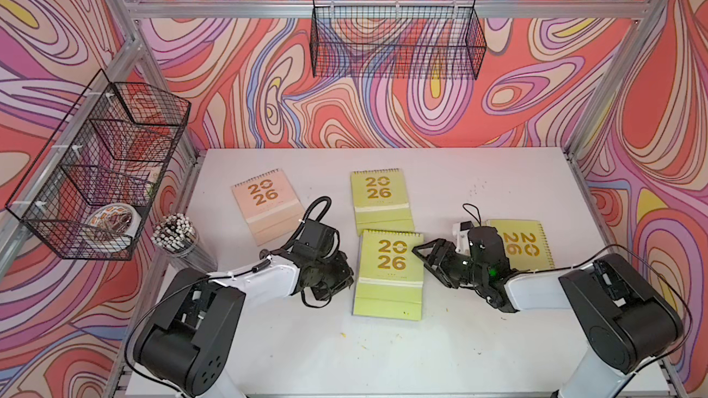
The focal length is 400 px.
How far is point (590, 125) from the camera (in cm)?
117.7
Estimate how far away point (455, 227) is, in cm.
92.9
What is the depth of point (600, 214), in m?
1.14
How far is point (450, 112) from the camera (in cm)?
116.3
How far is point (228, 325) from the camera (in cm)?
47.6
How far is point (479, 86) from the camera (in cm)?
110.4
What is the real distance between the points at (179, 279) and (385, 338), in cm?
51.0
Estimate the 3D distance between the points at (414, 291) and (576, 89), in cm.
72.0
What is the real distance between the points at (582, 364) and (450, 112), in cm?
75.7
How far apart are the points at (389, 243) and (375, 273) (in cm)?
8.6
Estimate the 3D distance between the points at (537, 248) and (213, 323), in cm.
80.8
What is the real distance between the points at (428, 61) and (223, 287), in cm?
78.5
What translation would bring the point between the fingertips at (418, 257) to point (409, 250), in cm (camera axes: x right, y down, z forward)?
-2.0, -1.5, 1.0
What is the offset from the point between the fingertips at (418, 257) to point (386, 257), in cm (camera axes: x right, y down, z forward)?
-7.6, 0.1, 0.5
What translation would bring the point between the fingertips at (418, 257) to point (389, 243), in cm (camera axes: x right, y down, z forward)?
-6.7, -2.9, 2.4
